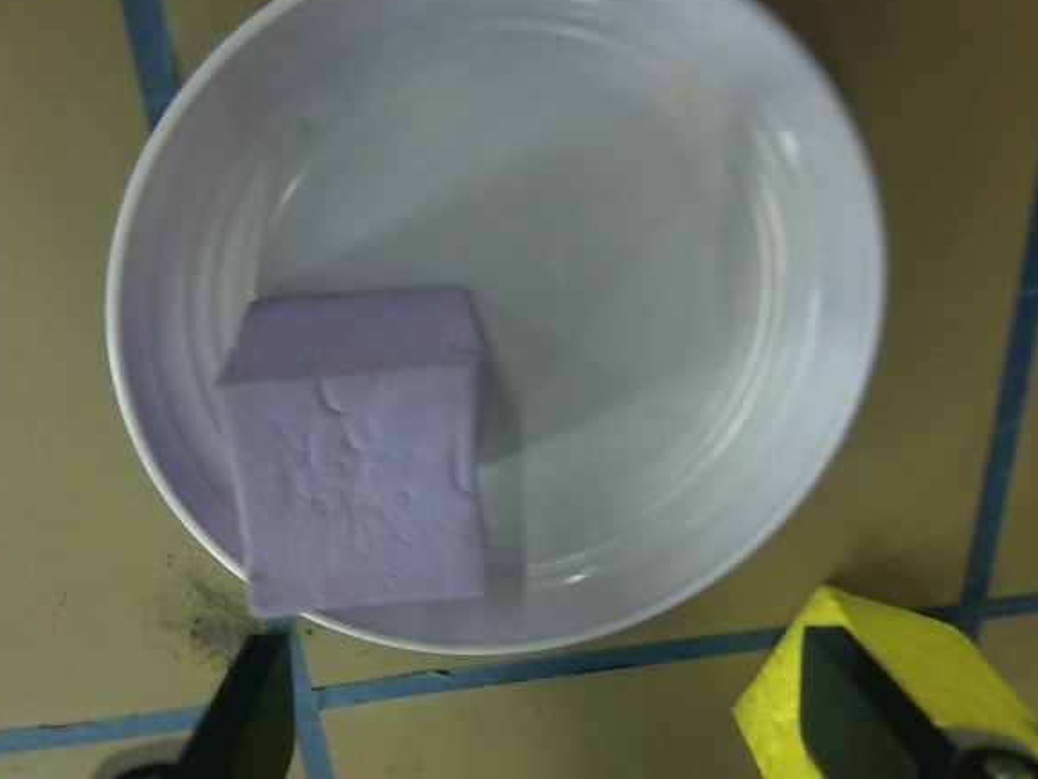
Prompt: Planning a pinch grasp: is the purple block near (348,393) narrower than the 0.091 meters finger gap? Return JSON.
Response: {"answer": true}

Prompt: Next: overall length of the purple block near (348,393). [metres] Roughly is fine. Return JSON.
Response: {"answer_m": 0.08}

Prompt: Give me the depth of the purple block near (348,393). [metres] Roughly is fine. Return JSON.
Response: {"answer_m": 0.18}

